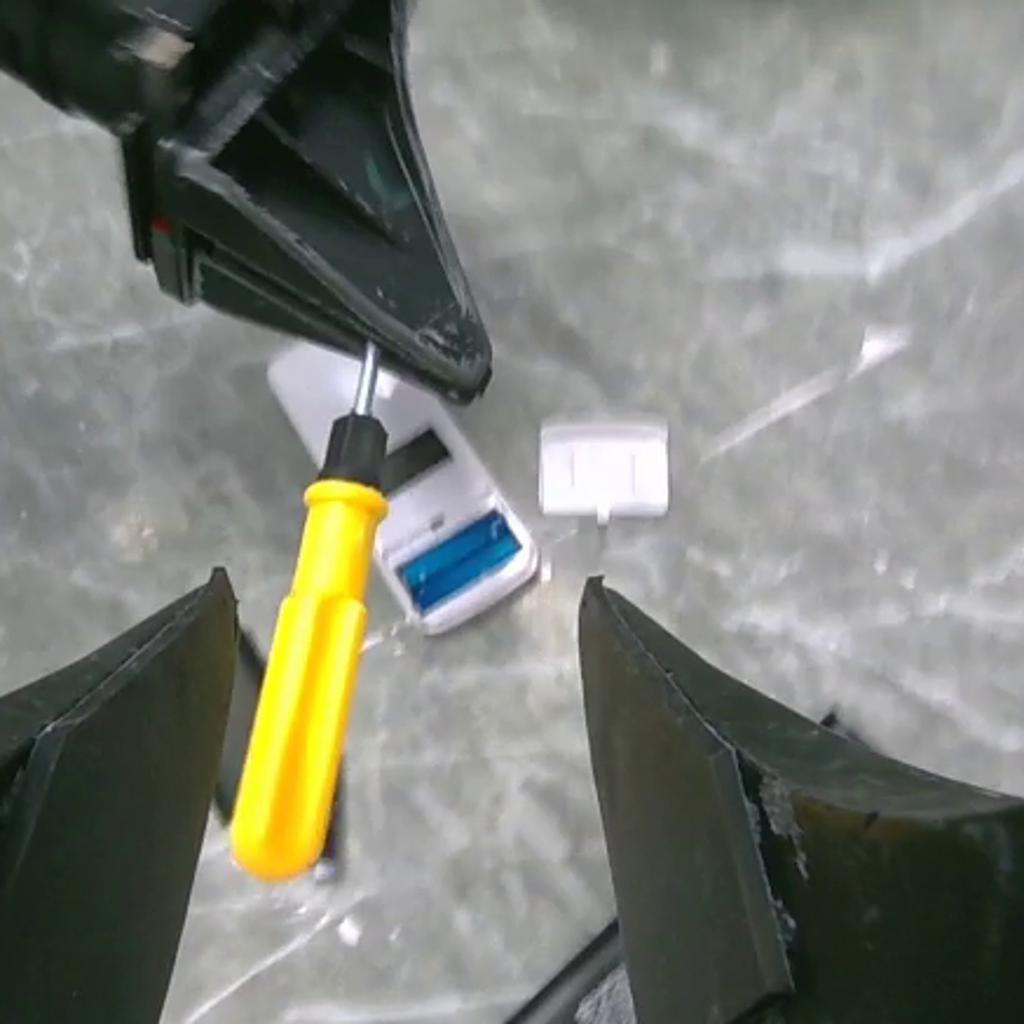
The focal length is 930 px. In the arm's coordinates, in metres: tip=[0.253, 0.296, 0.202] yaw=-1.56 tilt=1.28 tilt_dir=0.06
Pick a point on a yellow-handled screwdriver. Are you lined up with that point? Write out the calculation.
Yellow-handled screwdriver: pixel (282, 816)
Where the gripper would land if it went straight down: (509, 761)
Error right in the image ~ -0.031 m
Error up in the image ~ -0.029 m
Image right, in the arm's axes = (cos(yaw), sin(yaw)) = (cos(-1.56), sin(-1.56)) = (0.011, -1.000)
Image up, in the arm's axes = (-sin(yaw), cos(yaw)) = (1.000, 0.011)
Move = error right * image right + error up * image up = -0.031 * (0.011, -1.000) + (-0.029) * (1.000, 0.011) = (-0.029, 0.031) m
Target = tip + move = (0.253, 0.296) + (-0.029, 0.031) = (0.224, 0.327) m
Length of the move = sqrt((-0.029)**2 + 0.031**2) = 0.042 m
Lined up (within 0.02 m)? 0.042 >= 0.02, so no
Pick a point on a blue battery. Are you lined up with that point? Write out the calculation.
Blue battery: pixel (483, 547)
Where the gripper would land if it went straight down: (509, 761)
Error right in the image ~ -0.006 m
Error up in the image ~ 0.074 m
Image right, in the arm's axes = (cos(yaw), sin(yaw)) = (cos(-1.56), sin(-1.56)) = (0.011, -1.000)
Image up, in the arm's axes = (-sin(yaw), cos(yaw)) = (1.000, 0.011)
Move = error right * image right + error up * image up = -0.006 * (0.011, -1.000) + 0.074 * (1.000, 0.011) = (0.074, 0.007) m
Target = tip + move = (0.253, 0.296) + (0.074, 0.007) = (0.327, 0.303) m
Length of the move = sqrt(0.074**2 + 0.007**2) = 0.074 m
Lined up (within 0.02 m)? 0.074 >= 0.02, so no
